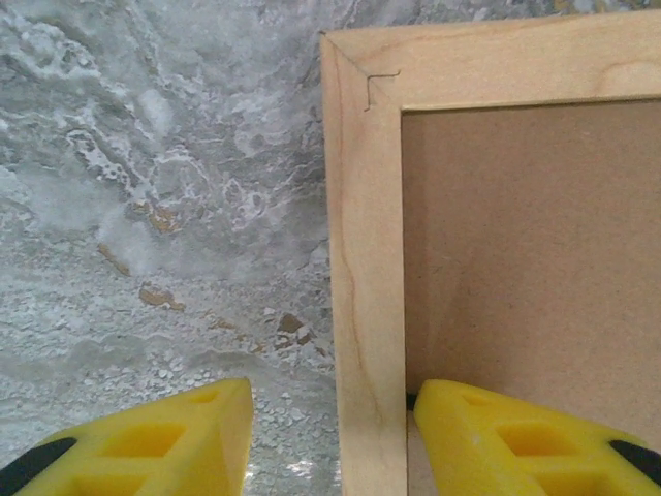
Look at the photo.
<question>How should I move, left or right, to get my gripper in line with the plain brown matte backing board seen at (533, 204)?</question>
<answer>right</answer>
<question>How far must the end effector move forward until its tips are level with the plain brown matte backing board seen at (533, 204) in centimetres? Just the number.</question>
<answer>1.8</answer>
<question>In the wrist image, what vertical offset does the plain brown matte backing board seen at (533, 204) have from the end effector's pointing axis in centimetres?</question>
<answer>up: 4.1</answer>
